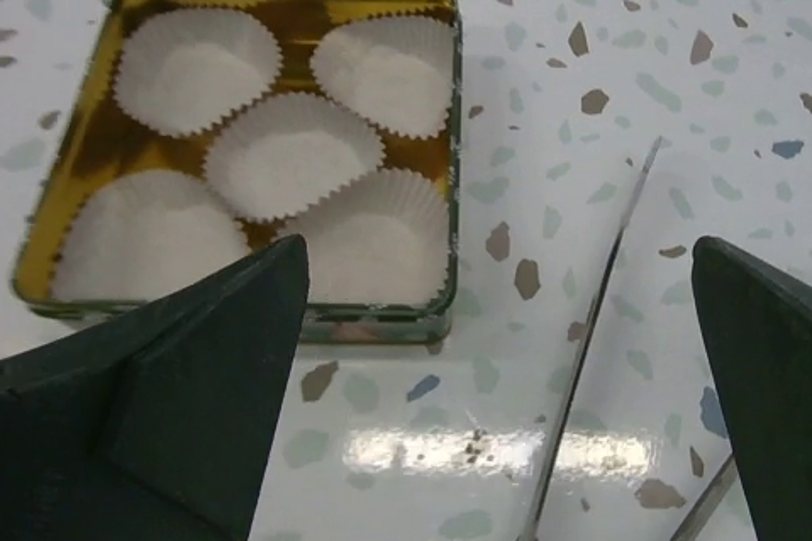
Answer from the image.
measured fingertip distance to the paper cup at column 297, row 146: 196 mm
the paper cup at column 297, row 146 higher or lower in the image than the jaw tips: higher
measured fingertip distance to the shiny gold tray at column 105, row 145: 243 mm
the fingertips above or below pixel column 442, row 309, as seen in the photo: above
